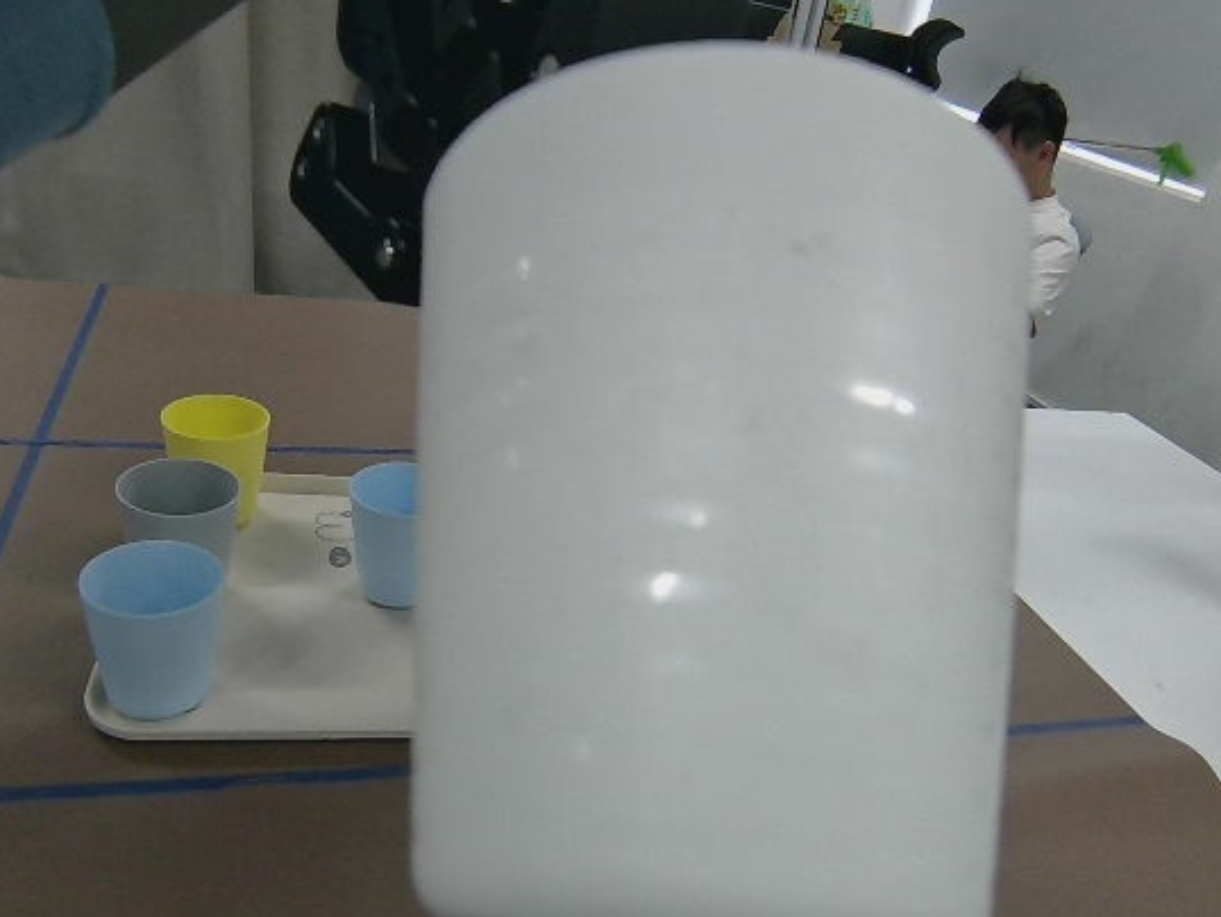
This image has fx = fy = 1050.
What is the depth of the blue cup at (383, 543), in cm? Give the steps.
True span ≈ 10.2 cm
Endpoints: (383, 464), (383, 604)
Apparent span = 604 - 464 = 140 px
Depth = focal length * true span / apparent span = 1050 * 10.2 / 140 = 76.5 cm
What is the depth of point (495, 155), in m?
0.143
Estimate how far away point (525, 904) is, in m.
0.118
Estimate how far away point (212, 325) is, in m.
1.149
